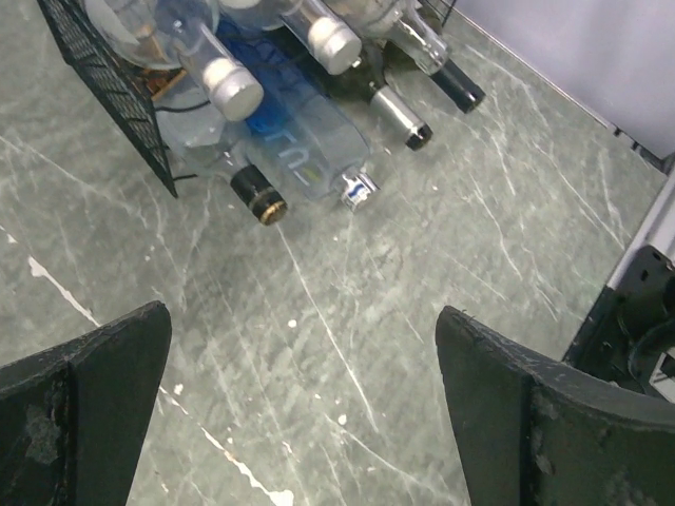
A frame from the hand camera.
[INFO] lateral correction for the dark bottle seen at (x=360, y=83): Right: 4 cm.
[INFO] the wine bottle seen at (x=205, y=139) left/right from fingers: Left: 10 cm.
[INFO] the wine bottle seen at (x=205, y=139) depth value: 39 cm.
